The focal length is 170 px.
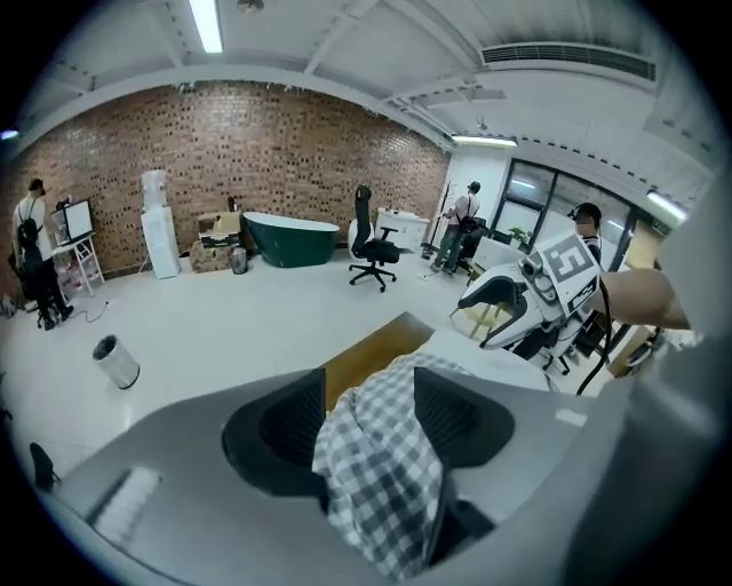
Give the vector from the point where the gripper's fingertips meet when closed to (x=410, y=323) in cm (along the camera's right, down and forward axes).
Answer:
(11.4, 6.7, 43.3)

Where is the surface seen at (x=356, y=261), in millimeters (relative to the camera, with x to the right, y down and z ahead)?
(-261, -404, 2852)

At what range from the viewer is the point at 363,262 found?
9.354 ft

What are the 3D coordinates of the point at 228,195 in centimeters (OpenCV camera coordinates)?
(-192.7, -121.6, 176.7)

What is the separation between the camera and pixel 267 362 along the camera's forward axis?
3.344 ft

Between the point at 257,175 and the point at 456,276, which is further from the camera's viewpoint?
the point at 456,276

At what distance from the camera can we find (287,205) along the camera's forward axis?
7.657ft

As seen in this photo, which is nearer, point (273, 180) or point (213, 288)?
point (213, 288)

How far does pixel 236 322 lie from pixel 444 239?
3.34 m

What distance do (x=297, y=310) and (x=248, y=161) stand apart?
2114 millimetres

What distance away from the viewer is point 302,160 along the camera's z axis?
6.999ft

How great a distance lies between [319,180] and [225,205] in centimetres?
143.0

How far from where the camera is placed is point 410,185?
3.57 m

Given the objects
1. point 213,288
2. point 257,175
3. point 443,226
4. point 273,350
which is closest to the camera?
point 273,350

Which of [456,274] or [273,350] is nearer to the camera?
[273,350]

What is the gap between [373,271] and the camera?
90.50 inches

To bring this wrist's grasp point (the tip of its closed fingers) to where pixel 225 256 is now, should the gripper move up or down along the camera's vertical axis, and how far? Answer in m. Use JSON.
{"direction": "up", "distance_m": 0.418}

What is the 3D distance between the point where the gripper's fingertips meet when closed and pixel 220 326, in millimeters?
1660

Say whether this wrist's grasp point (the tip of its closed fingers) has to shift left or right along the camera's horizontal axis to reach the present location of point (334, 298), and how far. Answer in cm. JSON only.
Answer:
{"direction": "left", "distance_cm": 41.3}

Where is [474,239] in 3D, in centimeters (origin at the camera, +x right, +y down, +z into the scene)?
(219.4, -99.1, 336.3)

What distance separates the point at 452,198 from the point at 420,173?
1.25 m

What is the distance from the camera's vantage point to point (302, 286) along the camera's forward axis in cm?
190.5

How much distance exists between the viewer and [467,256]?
3512 mm

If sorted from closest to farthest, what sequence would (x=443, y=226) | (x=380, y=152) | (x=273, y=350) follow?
(x=273, y=350) < (x=380, y=152) < (x=443, y=226)

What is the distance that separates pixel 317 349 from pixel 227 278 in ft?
4.95

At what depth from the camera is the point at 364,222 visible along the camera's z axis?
203.5 cm

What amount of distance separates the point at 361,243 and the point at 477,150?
14.236 ft
